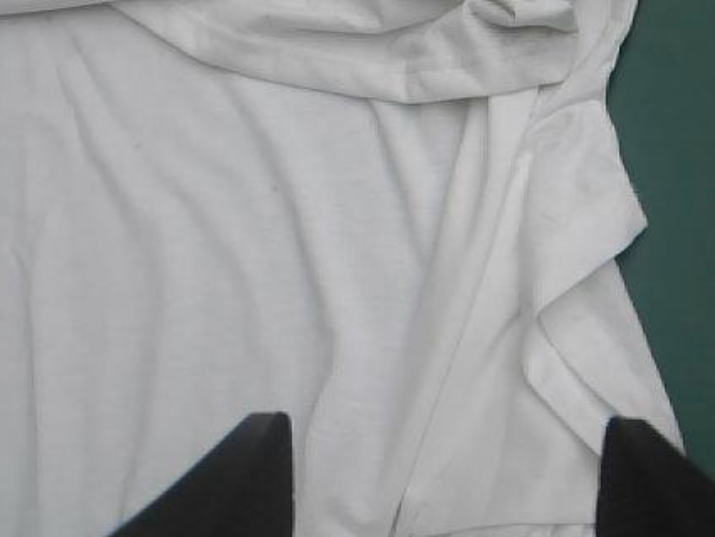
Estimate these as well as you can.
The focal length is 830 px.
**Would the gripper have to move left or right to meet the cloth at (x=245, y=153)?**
Easy: left.

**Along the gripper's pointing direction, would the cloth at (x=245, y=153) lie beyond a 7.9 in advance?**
Yes.

